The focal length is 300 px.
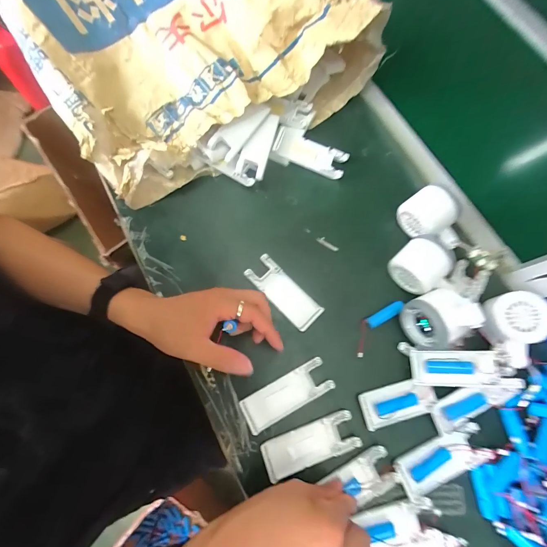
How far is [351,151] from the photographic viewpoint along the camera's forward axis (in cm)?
45.1

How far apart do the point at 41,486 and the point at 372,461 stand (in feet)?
1.01

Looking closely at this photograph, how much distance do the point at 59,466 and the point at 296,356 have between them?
0.24 meters

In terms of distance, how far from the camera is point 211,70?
42.7 cm

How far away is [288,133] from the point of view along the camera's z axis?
0.45m

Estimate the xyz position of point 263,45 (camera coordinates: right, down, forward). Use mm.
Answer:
(-13, -328, 428)

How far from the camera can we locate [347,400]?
0.35 meters

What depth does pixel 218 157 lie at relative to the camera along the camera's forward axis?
431 mm

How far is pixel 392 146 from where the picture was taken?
0.44m

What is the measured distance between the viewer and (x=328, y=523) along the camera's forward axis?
24.1 centimetres

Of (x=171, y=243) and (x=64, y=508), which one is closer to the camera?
(x=64, y=508)

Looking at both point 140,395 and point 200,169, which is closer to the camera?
point 140,395

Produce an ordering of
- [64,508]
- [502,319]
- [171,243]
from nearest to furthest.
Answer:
[64,508]
[502,319]
[171,243]

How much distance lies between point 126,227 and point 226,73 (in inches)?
10.19

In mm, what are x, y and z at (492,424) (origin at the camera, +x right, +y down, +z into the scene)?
(251, 172, 337)

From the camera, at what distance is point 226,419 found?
348 mm

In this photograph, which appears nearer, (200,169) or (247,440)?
(247,440)

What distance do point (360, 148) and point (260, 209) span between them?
18.0 centimetres

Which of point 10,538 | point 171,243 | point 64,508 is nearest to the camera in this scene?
point 10,538

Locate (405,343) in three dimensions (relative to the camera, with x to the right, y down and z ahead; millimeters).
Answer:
(161, 86, 361)

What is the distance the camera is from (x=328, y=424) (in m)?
0.34

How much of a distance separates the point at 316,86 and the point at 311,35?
74 mm

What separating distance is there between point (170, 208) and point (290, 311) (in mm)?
227
